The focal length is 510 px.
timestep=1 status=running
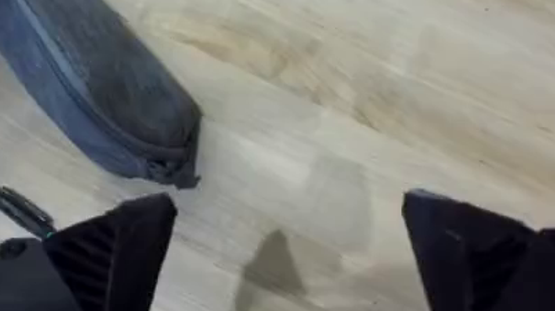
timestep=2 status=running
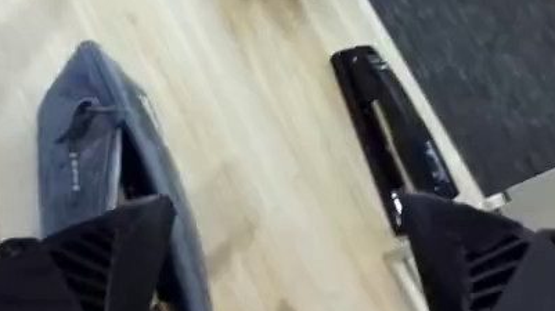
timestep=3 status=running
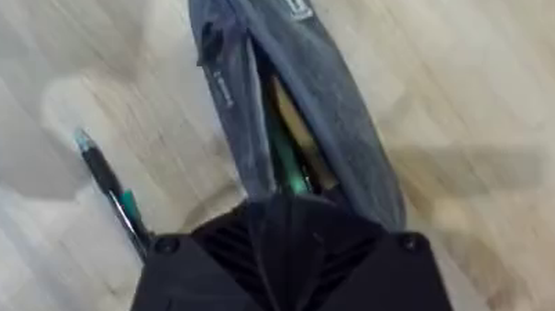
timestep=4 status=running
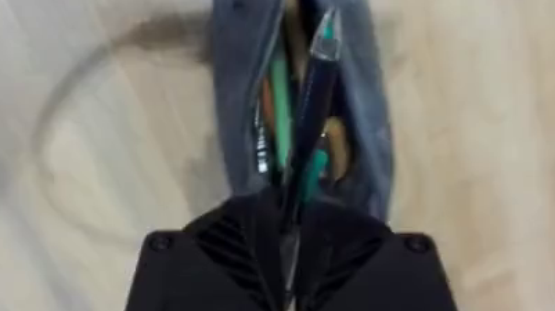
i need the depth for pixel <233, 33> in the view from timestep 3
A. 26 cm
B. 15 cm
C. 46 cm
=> A
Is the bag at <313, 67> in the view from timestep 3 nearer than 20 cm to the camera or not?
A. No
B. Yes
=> A
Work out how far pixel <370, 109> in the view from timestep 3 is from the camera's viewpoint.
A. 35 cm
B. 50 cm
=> A
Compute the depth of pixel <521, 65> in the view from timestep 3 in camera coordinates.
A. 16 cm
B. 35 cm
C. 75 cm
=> B
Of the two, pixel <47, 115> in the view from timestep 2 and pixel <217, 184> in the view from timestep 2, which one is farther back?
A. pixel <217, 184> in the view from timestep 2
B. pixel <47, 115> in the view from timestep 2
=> A
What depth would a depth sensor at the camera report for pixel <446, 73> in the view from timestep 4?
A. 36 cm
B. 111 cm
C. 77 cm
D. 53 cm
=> A
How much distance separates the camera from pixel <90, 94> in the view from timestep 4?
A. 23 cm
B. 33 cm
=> B
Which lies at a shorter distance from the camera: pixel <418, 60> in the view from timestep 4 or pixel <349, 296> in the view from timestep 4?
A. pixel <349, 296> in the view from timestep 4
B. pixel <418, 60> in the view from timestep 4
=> A
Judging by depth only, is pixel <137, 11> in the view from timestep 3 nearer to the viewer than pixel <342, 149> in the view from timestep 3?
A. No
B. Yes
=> A
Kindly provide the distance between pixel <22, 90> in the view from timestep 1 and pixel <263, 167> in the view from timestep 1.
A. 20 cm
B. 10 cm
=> A
